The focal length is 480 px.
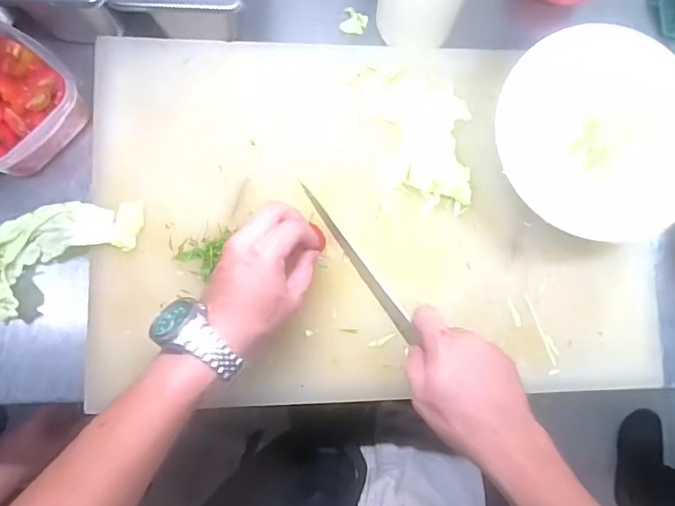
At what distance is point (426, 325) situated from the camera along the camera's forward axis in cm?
38.5

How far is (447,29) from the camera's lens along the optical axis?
49.5cm

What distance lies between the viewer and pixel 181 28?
0.465 metres

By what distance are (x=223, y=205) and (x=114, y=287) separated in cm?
12.2

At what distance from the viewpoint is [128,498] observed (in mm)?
339

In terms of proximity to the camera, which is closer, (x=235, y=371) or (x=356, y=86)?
(x=235, y=371)

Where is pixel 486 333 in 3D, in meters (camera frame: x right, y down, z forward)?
(0.145, 0.078, 0.463)

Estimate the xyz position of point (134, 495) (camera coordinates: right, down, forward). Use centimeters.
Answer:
(-13.8, 16.7, 34.4)

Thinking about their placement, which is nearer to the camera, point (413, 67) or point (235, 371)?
point (235, 371)

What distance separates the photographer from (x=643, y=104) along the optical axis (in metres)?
0.438

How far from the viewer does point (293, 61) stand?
1.592 feet

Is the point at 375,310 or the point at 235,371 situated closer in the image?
the point at 235,371

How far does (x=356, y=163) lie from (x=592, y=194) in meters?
0.231

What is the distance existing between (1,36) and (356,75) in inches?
12.64

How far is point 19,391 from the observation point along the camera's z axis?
1.535ft

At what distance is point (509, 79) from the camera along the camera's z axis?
0.440 metres

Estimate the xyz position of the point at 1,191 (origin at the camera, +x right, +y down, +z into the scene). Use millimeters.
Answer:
(-319, -58, 487)

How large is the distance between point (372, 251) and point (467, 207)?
0.104m

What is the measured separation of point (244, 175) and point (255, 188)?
16mm

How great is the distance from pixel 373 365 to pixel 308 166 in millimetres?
200

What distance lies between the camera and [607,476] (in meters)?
1.335
